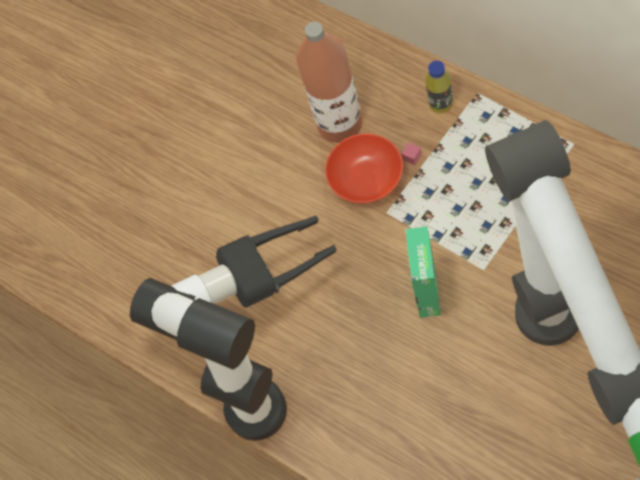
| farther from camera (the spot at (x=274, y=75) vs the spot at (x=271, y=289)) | the spot at (x=274, y=75) |
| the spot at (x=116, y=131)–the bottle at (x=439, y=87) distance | 0.6m |
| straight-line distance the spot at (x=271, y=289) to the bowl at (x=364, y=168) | 0.4m |
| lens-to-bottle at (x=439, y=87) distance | 2.2m |
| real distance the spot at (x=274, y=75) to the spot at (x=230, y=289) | 0.5m |
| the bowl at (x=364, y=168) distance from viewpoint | 2.3m |
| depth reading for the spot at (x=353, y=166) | 2.3m |
